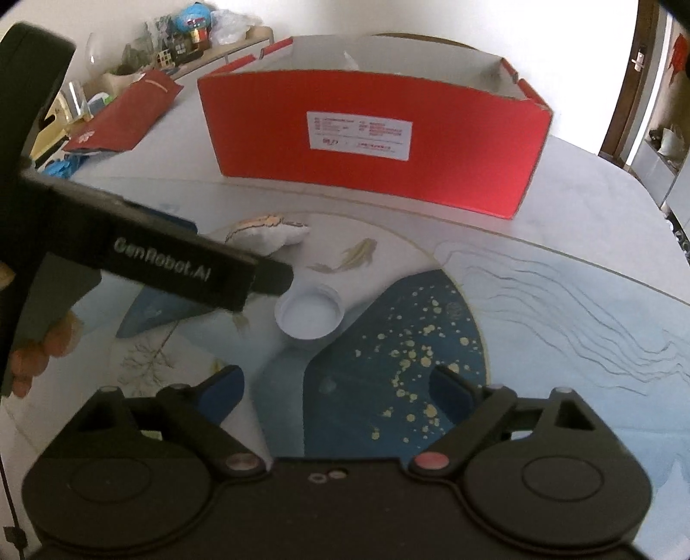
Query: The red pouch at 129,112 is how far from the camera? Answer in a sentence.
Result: From the lens, the red pouch at 129,112 is about 38.9 centimetres away.
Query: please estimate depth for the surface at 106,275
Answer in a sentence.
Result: By my estimate, the surface at 106,275 is 22.0 centimetres from the camera.
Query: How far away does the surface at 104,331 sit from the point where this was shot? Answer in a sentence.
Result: The image puts the surface at 104,331 at a depth of 18.8 centimetres.
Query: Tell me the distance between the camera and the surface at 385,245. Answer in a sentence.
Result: Measured from the camera, the surface at 385,245 is 22.7 centimetres away.
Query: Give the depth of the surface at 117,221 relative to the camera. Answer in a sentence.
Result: The image puts the surface at 117,221 at a depth of 7.6 centimetres.
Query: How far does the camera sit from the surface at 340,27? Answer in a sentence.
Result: Seen from the camera, the surface at 340,27 lies at a depth of 81.6 centimetres.
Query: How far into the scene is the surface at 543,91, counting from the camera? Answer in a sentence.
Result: The range from the camera to the surface at 543,91 is 76.2 centimetres.
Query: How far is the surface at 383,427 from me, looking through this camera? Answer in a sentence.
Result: In this image, the depth of the surface at 383,427 is roughly 15.2 centimetres.
